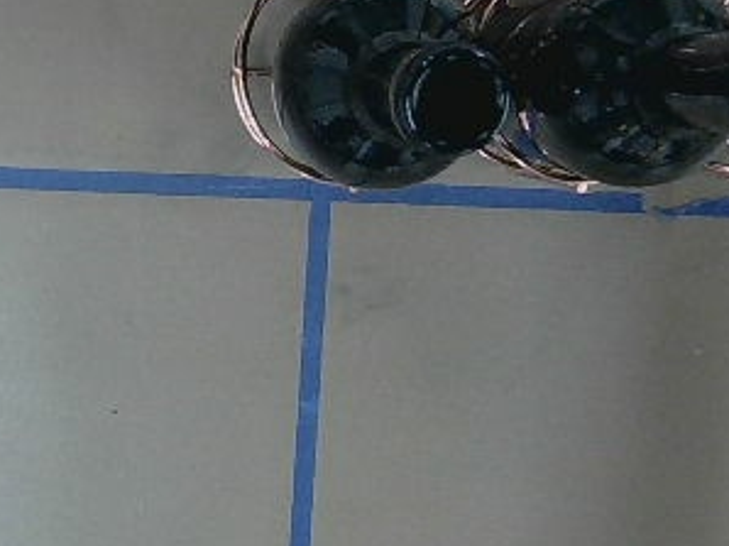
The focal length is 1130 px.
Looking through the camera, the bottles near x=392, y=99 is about 28.1 cm away.
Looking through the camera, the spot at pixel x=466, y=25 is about 36.5 cm away.
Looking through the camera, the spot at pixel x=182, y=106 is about 51.2 cm away.
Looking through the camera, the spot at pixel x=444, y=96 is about 27.4 cm away.
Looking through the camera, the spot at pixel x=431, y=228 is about 53.7 cm away.
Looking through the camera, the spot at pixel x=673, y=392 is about 56.6 cm away.
